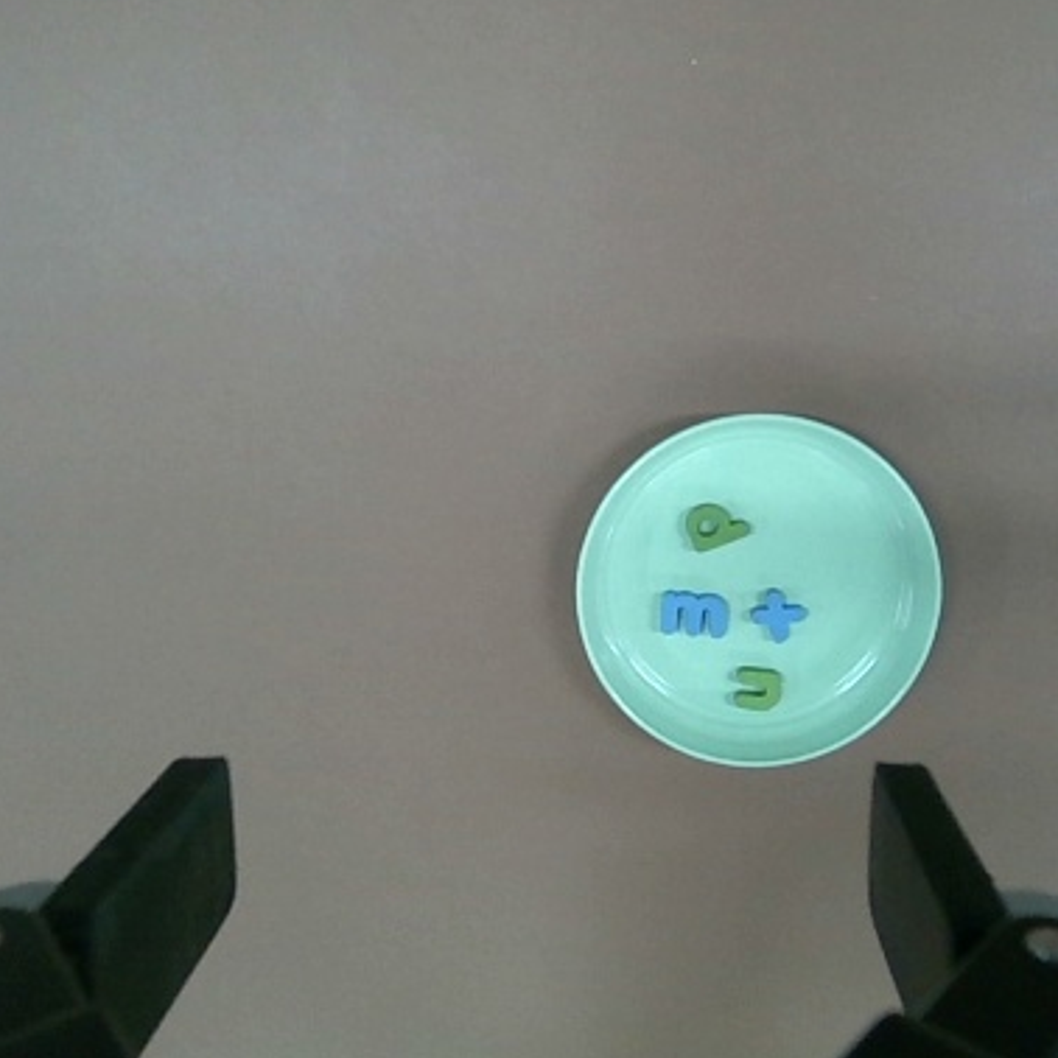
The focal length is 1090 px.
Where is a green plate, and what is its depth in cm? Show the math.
Position in the image: (762, 558)
Opposite edges: (577, 590), (939, 590)
Size in the image = 939 - 577 = 362 px
True size ≈ 19.9 cm
Distance = focal length * true size / size in the image = 1090 * 19.9 / 362 = 59.9 cm
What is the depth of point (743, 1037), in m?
0.66
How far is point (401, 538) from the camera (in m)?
0.62
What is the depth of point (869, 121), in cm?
58.9
